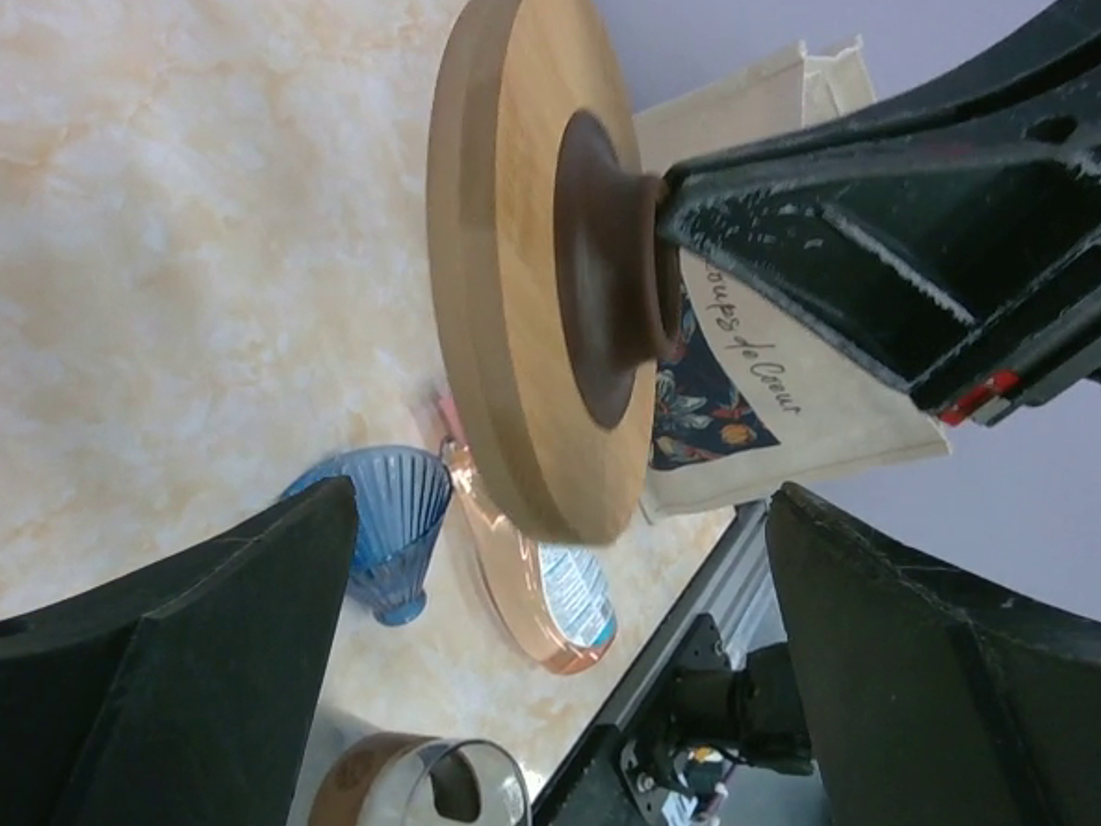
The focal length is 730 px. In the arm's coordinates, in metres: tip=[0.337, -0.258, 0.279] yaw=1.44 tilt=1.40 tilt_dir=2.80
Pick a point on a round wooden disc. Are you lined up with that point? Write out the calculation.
Round wooden disc: pixel (528, 62)
Where the gripper would land, going straight down: (556, 500)
Gap right in the image: about -0.052 m
Gap up in the image: about 0.052 m
Image right, in the arm's axes = (cos(yaw), sin(yaw)) = (cos(1.44), sin(1.44)) = (0.130, 0.991)
Image up, in the arm's axes = (-sin(yaw), cos(yaw)) = (-0.991, 0.130)
Move = gap right * image right + gap up * image up = -0.052 * (0.130, 0.991) + 0.052 * (-0.991, 0.130) = (-0.058, -0.045) m
New position = tip + move = (0.337, -0.258) + (-0.058, -0.045) = (0.279, -0.303) m
Length of the move = sqrt((-0.058)^2 + (-0.045)^2) = 0.073 m
Lined up (within 0.02 m)? 0.073 >= 0.02, so no
